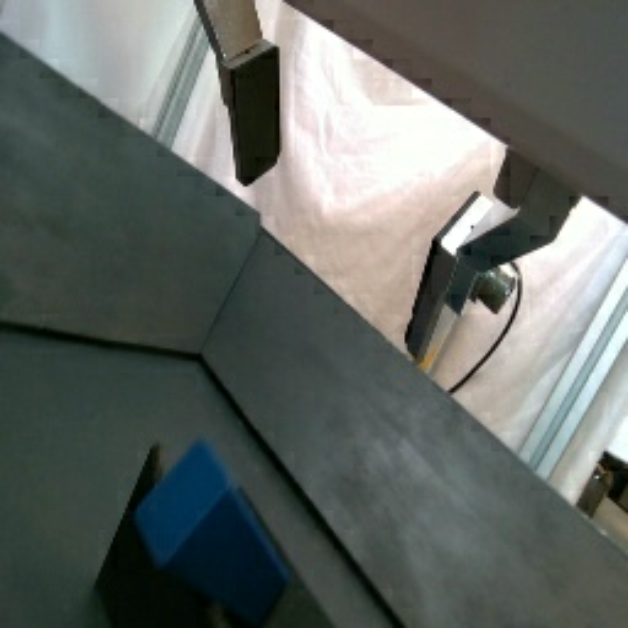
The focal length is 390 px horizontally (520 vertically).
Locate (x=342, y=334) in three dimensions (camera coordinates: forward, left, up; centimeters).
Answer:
(53.1, -4.9, -1.9)

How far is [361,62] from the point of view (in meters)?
0.696

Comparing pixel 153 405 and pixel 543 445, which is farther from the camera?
pixel 543 445

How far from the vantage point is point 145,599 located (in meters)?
0.200

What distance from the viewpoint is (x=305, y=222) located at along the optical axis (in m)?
0.707

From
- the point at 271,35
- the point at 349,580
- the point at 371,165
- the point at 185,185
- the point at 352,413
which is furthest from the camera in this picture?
the point at 271,35

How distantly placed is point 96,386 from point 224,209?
297 mm

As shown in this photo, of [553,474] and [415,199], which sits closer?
[553,474]

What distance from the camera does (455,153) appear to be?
1.941 feet

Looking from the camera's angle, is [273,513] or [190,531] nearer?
[190,531]

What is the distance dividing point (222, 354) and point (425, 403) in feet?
0.874

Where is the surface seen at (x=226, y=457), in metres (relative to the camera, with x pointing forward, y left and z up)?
(0.396, 0.082, -0.109)

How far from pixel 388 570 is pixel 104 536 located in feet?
0.840

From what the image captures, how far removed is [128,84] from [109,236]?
0.657 metres

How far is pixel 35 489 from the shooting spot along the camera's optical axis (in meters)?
0.242

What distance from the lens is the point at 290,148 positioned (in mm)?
735

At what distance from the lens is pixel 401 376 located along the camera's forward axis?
1.618 feet

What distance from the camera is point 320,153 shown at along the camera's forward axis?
704 millimetres

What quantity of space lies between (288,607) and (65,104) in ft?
1.374

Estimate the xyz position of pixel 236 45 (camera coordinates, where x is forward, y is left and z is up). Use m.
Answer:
(0.135, 0.025, 0.072)

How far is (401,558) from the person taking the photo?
1.231ft

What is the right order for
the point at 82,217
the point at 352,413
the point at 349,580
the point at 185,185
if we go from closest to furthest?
1. the point at 349,580
2. the point at 82,217
3. the point at 352,413
4. the point at 185,185

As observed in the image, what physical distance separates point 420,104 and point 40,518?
2.109ft
